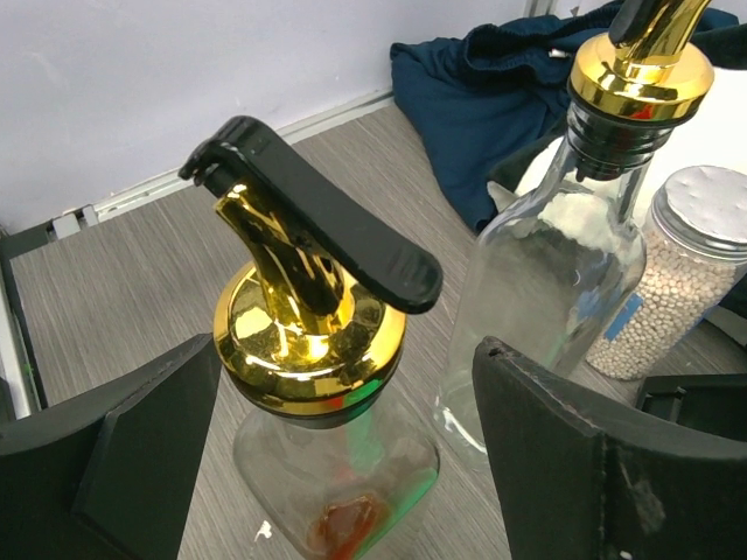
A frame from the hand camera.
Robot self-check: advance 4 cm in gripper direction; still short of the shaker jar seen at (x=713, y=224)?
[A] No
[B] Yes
B
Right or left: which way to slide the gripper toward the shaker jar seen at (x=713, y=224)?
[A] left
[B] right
B
